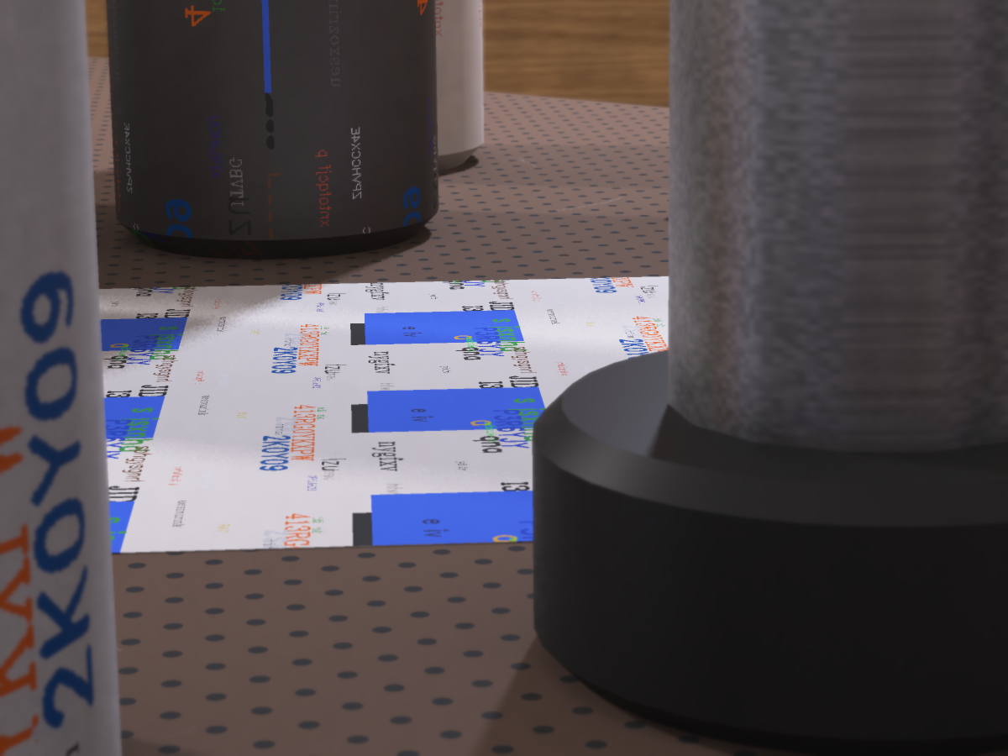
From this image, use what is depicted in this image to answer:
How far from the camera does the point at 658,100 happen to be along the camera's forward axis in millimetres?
3015

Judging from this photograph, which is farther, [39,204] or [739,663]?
[739,663]

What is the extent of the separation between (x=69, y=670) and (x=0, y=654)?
13 millimetres

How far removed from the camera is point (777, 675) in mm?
307

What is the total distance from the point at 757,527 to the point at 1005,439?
3.9 cm

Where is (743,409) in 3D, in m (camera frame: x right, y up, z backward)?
(0.031, -0.004, -0.323)

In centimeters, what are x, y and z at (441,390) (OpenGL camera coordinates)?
(-1.2, -0.2, -49.7)

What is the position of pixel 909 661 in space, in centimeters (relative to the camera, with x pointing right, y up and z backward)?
(4.9, -3.4, -30.4)

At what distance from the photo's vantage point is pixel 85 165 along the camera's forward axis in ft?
0.906

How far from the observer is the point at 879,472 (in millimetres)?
308

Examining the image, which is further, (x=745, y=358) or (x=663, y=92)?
(x=663, y=92)

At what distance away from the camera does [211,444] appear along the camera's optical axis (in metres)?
0.459

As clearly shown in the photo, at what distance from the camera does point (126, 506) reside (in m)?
0.420

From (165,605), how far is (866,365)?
116 millimetres

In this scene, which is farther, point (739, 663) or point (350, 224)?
point (350, 224)

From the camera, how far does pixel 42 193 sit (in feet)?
0.865

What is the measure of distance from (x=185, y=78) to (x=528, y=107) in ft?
1.000

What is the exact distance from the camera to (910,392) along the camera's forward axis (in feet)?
1.036

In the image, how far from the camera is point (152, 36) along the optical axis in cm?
62.4

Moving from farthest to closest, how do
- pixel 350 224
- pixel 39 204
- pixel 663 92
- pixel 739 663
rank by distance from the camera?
1. pixel 663 92
2. pixel 350 224
3. pixel 739 663
4. pixel 39 204

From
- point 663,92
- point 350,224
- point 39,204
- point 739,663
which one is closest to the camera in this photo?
point 39,204

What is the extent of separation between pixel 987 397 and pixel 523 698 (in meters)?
0.072
